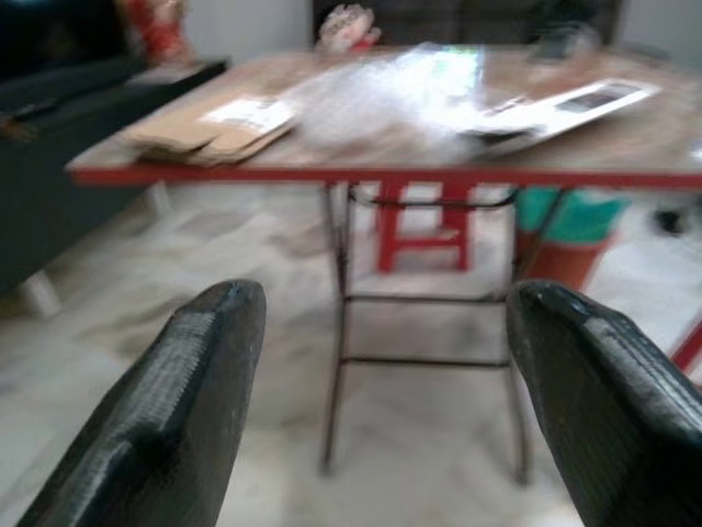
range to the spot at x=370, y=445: 0.952 metres
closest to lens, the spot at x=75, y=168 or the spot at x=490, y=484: The spot at x=75, y=168
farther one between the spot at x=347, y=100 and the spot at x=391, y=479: The spot at x=391, y=479
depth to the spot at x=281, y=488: 0.873 metres
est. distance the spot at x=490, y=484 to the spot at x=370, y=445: 0.252 metres
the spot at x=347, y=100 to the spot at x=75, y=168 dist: 0.305 metres
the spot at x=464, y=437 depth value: 0.969 metres
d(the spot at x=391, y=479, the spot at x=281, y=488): 0.217 metres
